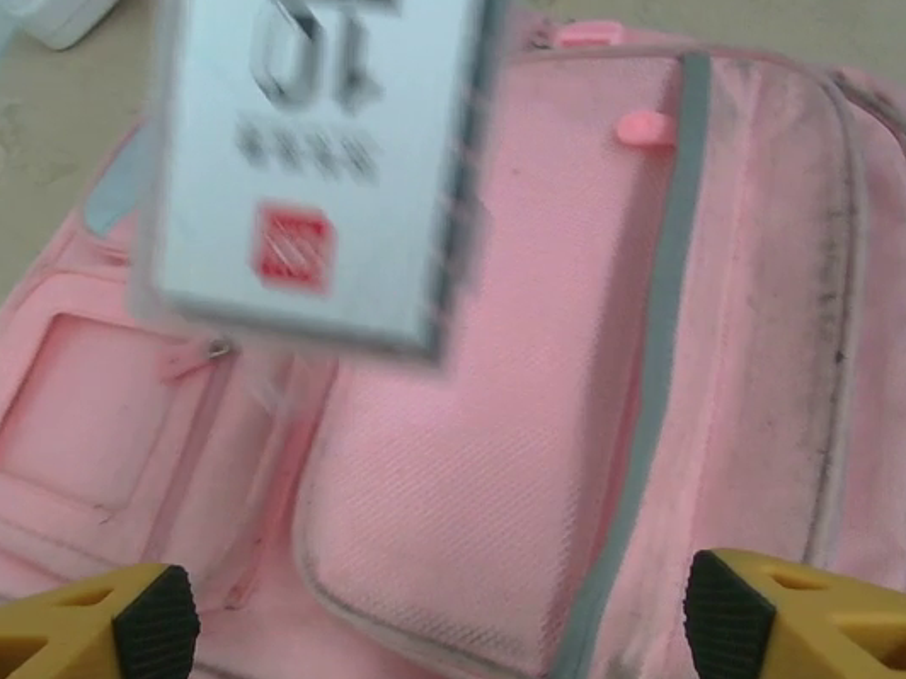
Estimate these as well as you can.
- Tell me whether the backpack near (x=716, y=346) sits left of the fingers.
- No.
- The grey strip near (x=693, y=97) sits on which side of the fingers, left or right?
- Easy: right.
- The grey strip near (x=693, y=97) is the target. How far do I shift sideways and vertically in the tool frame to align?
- Shift 8.7 centimeters right and 4.8 centimeters up.
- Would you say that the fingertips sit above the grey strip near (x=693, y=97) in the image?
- No.
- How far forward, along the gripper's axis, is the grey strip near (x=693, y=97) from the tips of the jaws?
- 17.5 centimeters.
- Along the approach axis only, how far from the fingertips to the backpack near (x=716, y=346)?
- Around 11.5 centimeters to go.
